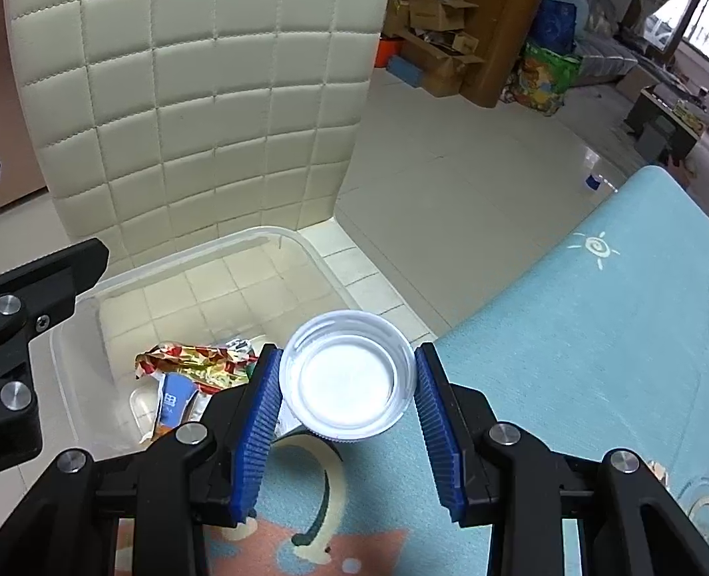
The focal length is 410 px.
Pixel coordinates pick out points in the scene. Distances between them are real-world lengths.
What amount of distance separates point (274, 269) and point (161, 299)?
0.18m

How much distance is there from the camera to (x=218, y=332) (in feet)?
1.63

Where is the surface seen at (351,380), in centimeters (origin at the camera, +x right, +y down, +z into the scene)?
(-0.1, 2.8, 12.4)

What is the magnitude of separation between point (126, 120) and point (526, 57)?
236.6 cm

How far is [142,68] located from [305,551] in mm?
378

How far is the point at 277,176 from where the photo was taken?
50.5cm

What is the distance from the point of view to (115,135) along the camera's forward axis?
32.4 centimetres

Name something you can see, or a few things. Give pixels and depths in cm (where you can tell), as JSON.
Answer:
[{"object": "clear plastic cup", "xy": [347, 386]}, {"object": "table", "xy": [582, 366], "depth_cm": 20.2}]

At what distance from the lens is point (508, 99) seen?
7.021 ft

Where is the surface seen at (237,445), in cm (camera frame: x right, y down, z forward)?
(-2.4, 3.2, 7.8)

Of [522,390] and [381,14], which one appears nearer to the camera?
[522,390]

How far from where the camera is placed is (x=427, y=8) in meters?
1.68

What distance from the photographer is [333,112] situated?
46.0 cm

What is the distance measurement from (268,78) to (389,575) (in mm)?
428

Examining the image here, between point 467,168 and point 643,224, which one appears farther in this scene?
point 467,168

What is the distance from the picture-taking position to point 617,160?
6.929ft

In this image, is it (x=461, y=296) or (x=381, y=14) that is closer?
(x=381, y=14)

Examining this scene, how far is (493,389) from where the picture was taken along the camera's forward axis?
18.4cm
